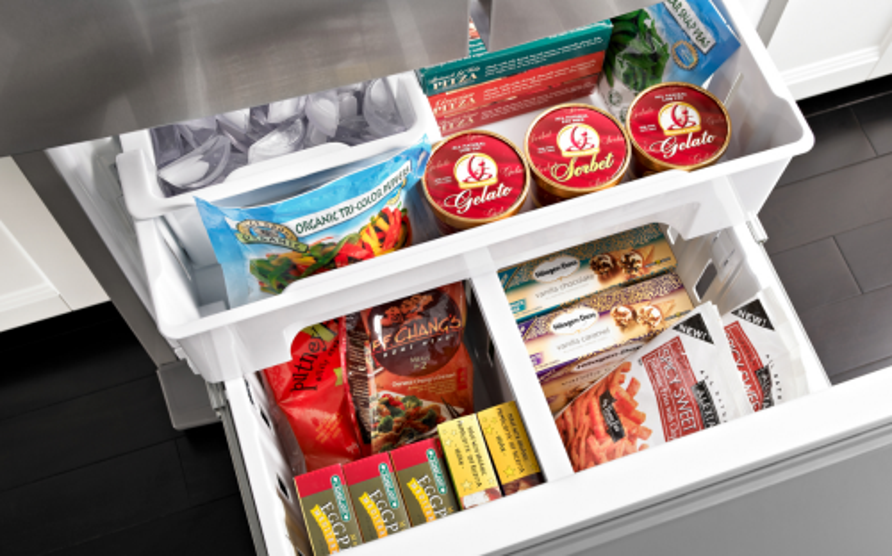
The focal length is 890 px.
[request] depth check: the red box at [516, 84] beyond the surface at [787, 426]?
[reply] Yep
[request] What distance separates the cardboard food box at [512, 57] from the camera? A rough figure will do. Reply in plain English.
[reply] In this image, the depth of the cardboard food box at [512, 57] is roughly 87 cm.
[request] Which one is less deep in the scene, the surface at [396, 13] or the white plastic bin at [261, 173]? Reply in plain English.
[reply] The surface at [396, 13] and the white plastic bin at [261, 173] differ in depth, and the closer of them is the surface at [396, 13].
[request] In this picture, how far from the camera is the surface at [716, 47]? A rough figure will do. Reply in plain English.
[reply] Along the camera's viewing axis, the surface at [716, 47] is 85 cm out.
[request] What's the depth to the surface at [550, 136]? A rough figure will do. Reply in plain English.
[reply] The range from the camera to the surface at [550, 136] is 84 cm.
[request] Using depth, how far is the white plastic bin at [261, 173] from the red box at [516, 84]? A rough figure will do. Reply in plain English.
[reply] The 3D distance between the white plastic bin at [261, 173] and the red box at [516, 84] comes to 29 cm.
[request] Between the cardboard food box at [512, 57] and the surface at [550, 136], what's the distance? A rough figure will do. Reply in plain English.
[reply] The actual distance between the cardboard food box at [512, 57] and the surface at [550, 136] is close to 10 cm.
